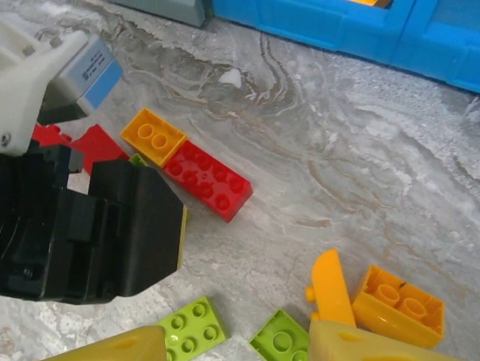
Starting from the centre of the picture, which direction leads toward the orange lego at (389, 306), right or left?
Right.
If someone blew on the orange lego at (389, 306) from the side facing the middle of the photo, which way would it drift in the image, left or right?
Right.
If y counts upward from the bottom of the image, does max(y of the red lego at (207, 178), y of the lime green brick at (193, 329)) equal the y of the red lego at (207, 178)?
Yes.
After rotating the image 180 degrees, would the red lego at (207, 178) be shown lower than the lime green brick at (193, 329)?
Yes.
